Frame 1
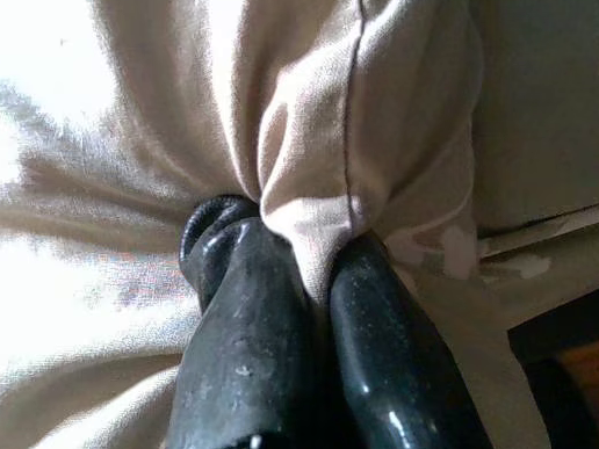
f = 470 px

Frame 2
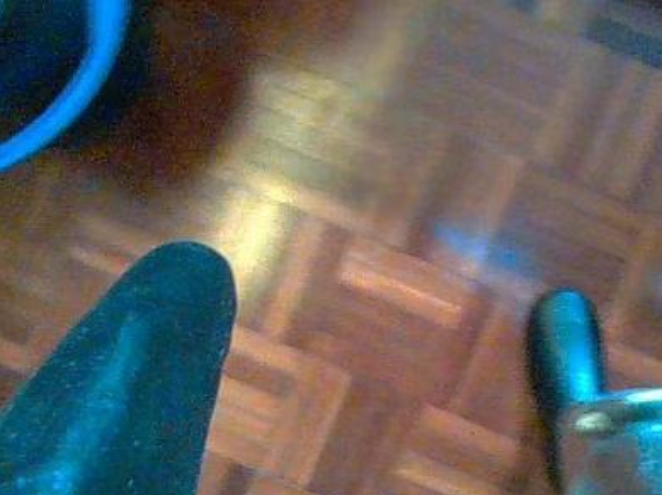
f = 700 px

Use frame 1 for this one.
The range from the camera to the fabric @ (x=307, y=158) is 70 mm.
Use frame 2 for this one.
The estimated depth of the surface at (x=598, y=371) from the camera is 578 mm.
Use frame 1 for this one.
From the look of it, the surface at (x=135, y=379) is 105 mm from the camera.
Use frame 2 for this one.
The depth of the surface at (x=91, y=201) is 667 mm.
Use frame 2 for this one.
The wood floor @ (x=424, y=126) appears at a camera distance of 641 mm.
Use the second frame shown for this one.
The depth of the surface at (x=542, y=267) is 623 mm.
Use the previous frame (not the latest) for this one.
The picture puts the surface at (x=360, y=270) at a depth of 66 mm.
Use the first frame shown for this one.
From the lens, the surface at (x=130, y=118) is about 83 mm away.
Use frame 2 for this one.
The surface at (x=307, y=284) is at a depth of 656 mm.
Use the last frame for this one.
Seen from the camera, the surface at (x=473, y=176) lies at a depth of 637 mm.
